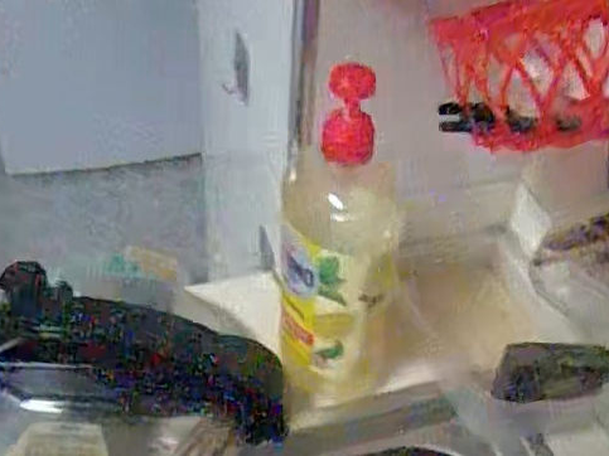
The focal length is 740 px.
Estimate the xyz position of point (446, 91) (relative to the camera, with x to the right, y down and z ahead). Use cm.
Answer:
(9.4, -9.1, 48.4)

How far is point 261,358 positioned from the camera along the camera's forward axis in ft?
1.811

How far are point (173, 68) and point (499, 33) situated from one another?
7.73 inches

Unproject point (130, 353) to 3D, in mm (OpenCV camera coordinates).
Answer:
(-126, 91, 543)

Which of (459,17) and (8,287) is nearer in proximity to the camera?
(459,17)

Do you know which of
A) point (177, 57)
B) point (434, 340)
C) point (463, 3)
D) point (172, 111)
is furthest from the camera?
point (434, 340)

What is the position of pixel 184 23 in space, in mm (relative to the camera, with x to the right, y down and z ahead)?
(-62, -107, 387)

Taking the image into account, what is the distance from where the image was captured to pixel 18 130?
52.6cm

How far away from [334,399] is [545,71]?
0.968 feet

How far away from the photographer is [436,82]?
1.554 feet

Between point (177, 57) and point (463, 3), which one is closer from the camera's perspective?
point (463, 3)

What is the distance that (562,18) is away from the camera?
428 mm

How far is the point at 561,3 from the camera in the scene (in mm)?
416

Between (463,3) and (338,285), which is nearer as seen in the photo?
(463,3)

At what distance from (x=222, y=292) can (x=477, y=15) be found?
1.303ft

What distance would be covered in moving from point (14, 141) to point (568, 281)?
41.0 cm

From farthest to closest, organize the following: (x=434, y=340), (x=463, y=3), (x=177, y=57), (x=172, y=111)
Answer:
(x=434, y=340), (x=172, y=111), (x=177, y=57), (x=463, y=3)

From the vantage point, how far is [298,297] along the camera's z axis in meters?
0.539

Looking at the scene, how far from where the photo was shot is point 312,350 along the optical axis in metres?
0.567

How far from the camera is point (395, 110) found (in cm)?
49.6

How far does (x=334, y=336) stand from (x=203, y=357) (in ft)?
0.323

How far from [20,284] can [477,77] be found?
35.5 cm

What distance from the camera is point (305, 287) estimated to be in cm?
53.2
